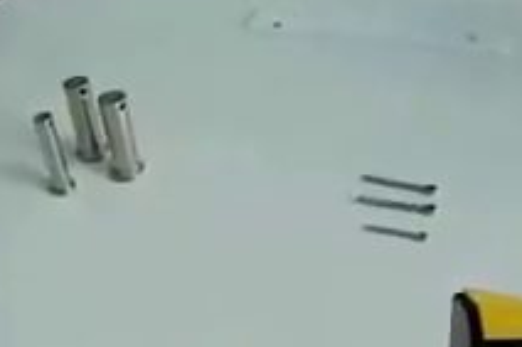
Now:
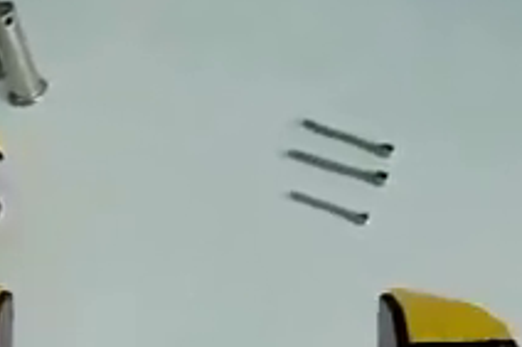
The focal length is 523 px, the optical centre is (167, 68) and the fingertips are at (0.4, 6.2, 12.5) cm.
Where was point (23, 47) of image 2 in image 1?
[128, 131]
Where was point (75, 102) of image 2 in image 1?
[172, 175]
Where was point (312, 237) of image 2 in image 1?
[385, 254]
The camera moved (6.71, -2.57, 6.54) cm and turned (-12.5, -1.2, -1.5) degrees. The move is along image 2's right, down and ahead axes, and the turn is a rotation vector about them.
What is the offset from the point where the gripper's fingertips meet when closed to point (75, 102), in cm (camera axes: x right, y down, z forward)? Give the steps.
Same point in image 1: (172, 175)
Lens distortion: small
Without the rotation = (172, 175) rotated by (12.5, 1.2, 1.5) degrees = (182, 60)
Shift in x = 182 - 75 = 107 px
Pixels from centre = 182 - 167 = 15 px
Depth = (focal length * move right - pixels from centre * move ahead) / shift = (523 * 6.71 - 15 * 6.54) / 107 = (3509.33 - 98.1) / 107 = 3411.23 / 107 = 31.9 cm
Right of the camera = (x - centre x) * depth / focal length = (75 - 167) * 31.9 / 523 = -5.6 cm
Down from the camera = (y - centre y) * depth / focal length = (102 - 68) * 31.9 / 523 = 2.1 cm
From the fingertips = (right, down, depth) - fingertips = (-5.6, 2.1, 31.9) - (0.4, 6.2, 12.5) = (-6.0, -4.1, 19.4) cm
Between the fingers? no
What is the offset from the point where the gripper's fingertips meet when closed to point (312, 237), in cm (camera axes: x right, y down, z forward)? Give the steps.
Same point in image 1: (385, 254)
Lens distortion: too large to triangulate
Estimated depth ~ 22.3 cm
Right of the camera ~ 6.6 cm
Down from the camera ~ 7.7 cm
From the fingertips = (right, down, depth) - fingertips = (6.6, 7.7, 22.3) - (0.4, 6.2, 12.5) = (6.2, 1.5, 9.8) cm
Between the fingers? no
